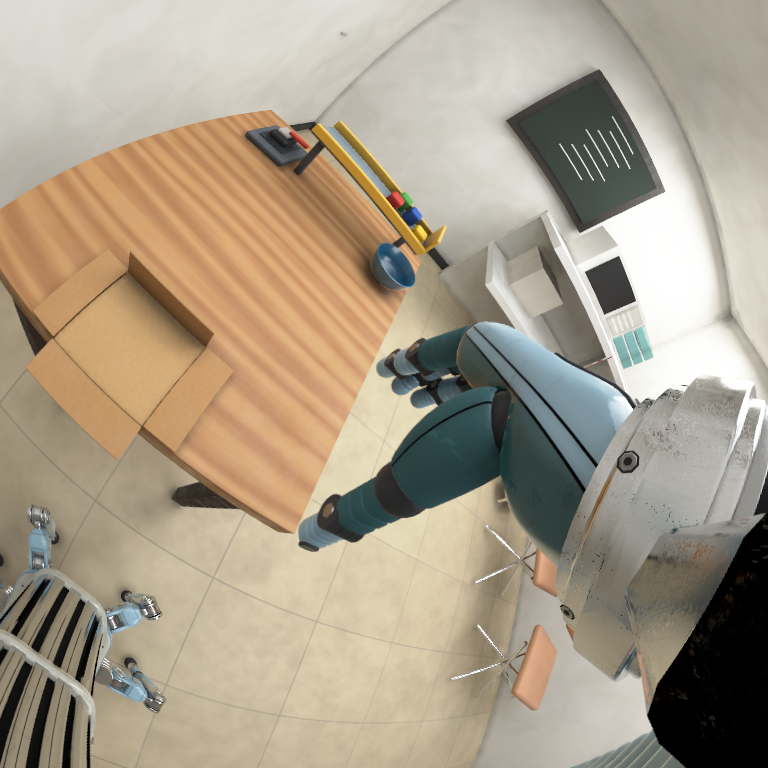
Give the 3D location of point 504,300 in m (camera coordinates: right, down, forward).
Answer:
(0.838, -0.581, 2.130)

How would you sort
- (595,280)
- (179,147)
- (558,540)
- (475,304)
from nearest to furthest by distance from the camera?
1. (558,540)
2. (179,147)
3. (595,280)
4. (475,304)

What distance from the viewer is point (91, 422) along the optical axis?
256 millimetres

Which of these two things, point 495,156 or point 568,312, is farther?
point 568,312

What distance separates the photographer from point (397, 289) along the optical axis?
704 mm

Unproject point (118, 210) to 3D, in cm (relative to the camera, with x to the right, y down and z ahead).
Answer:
(-39.7, -26.0, 32.8)

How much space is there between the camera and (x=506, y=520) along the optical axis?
97.42 inches

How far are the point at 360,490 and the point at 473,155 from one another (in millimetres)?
2963

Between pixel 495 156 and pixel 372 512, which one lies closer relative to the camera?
pixel 372 512

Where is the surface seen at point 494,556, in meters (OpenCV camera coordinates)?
(0.852, 1.331, 2.196)

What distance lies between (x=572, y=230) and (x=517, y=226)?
0.548 meters

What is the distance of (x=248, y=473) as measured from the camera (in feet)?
1.265

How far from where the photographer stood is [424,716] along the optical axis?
123.1cm

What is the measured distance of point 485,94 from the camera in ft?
5.854

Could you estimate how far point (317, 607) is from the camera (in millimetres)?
1165

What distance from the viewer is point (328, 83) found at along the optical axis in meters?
1.725

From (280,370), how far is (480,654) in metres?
2.488

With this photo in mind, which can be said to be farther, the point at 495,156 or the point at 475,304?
the point at 475,304

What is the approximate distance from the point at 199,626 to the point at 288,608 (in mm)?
381

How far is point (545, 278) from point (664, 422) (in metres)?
2.519

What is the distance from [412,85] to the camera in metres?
1.880

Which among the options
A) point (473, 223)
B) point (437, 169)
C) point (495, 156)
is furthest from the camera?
point (473, 223)
